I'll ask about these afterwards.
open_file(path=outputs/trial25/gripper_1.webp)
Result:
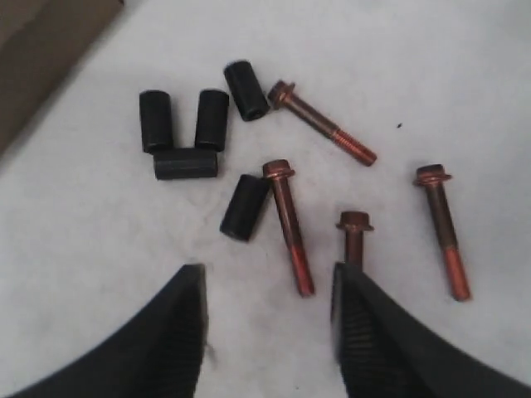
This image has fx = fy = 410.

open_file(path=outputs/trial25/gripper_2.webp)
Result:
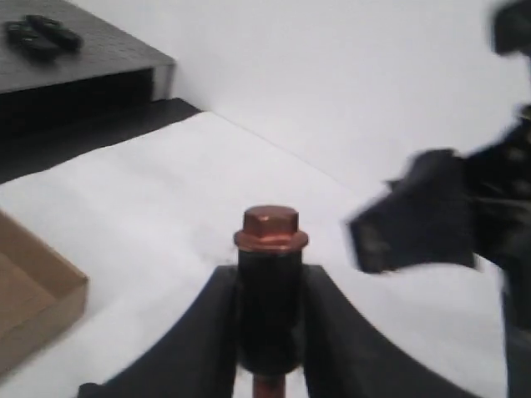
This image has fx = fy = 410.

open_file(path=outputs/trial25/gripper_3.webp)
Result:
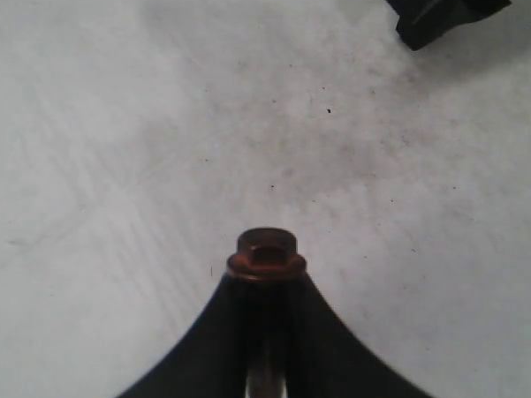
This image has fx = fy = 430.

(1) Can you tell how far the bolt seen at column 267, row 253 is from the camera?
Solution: It's about 10.5 centimetres away.
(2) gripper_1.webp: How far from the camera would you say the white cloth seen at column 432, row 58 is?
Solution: About 24.1 centimetres from the camera.
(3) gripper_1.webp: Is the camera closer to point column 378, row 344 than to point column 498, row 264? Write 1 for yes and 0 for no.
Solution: 1
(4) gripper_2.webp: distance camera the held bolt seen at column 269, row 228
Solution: Roughly 10.6 centimetres from the viewpoint.
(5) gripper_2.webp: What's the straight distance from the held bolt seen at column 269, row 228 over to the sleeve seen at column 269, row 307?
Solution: Somewhere around 2.0 centimetres.
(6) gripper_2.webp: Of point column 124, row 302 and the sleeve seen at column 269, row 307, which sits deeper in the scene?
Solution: My answer is point column 124, row 302.
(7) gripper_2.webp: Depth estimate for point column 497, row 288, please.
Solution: Roughly 62.4 centimetres.
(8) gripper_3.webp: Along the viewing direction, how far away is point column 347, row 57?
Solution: 29.1 centimetres.
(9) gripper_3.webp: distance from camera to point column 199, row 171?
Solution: I'd say 28.0 centimetres.
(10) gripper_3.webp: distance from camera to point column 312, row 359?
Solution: About 7.6 centimetres from the camera.
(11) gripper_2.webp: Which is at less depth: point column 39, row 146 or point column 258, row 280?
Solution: Point column 258, row 280, it seems.
